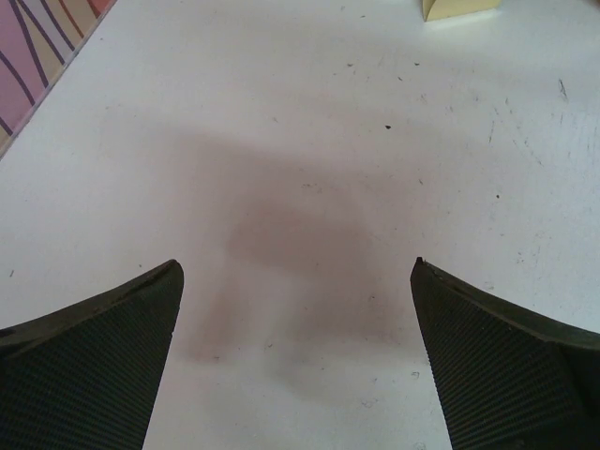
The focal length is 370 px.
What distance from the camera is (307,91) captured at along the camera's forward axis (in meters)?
0.229

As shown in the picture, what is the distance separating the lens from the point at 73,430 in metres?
0.079

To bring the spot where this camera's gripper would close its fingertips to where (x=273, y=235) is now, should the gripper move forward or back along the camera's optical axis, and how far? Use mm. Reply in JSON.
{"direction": "forward", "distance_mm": 49}

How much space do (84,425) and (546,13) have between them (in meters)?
0.325

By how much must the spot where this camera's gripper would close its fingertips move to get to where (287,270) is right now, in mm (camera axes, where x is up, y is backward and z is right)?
(-6, -42, -5)

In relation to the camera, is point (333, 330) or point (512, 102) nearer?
point (333, 330)

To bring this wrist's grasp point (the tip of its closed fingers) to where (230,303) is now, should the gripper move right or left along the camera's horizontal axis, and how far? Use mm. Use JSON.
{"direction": "left", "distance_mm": 34}

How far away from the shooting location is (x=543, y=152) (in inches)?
8.24

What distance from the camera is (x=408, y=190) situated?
0.670ft

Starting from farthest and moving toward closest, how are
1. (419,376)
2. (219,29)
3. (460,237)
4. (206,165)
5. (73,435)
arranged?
(219,29), (206,165), (460,237), (419,376), (73,435)

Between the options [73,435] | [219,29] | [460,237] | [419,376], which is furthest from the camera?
[219,29]

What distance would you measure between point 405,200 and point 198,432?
0.509 feet

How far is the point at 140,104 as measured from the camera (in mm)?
231

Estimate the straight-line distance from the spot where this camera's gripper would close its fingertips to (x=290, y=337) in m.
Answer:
0.049

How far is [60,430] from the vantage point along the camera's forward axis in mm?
75

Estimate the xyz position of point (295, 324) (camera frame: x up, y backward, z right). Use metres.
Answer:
(-0.050, -0.182, -0.002)

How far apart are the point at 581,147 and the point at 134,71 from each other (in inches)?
10.95

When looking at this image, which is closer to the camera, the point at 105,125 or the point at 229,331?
the point at 229,331

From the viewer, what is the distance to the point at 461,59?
0.233 metres

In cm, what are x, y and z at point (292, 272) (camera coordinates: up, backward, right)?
(-2.5, -19.1, -0.4)

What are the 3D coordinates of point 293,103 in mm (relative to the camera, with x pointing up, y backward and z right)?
(75, -227, -4)

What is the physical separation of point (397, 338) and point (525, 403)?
0.344 feet

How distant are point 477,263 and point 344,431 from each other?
10.5 cm

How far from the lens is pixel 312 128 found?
220mm

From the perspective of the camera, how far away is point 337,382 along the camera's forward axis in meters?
0.173

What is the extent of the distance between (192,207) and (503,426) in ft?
0.562

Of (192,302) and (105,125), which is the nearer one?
(192,302)
